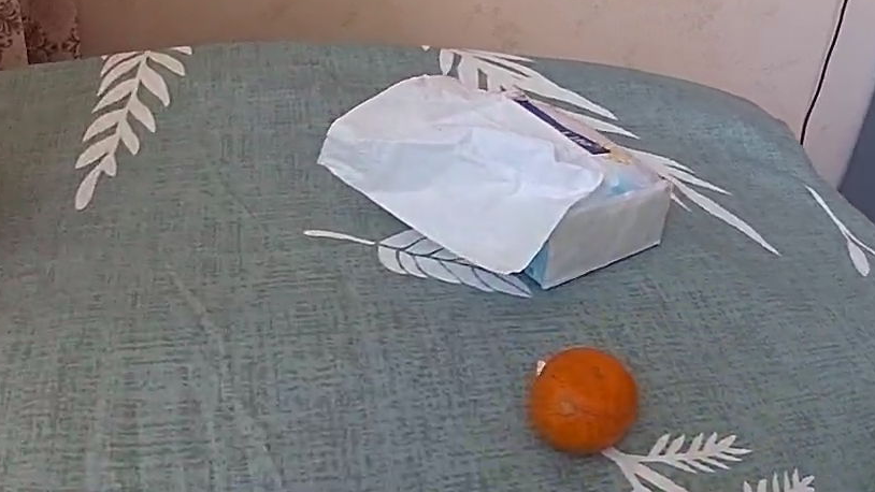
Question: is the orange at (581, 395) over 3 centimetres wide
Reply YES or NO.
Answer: YES

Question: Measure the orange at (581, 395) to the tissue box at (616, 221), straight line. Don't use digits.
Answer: twelve centimetres

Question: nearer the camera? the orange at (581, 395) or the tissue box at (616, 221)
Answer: the orange

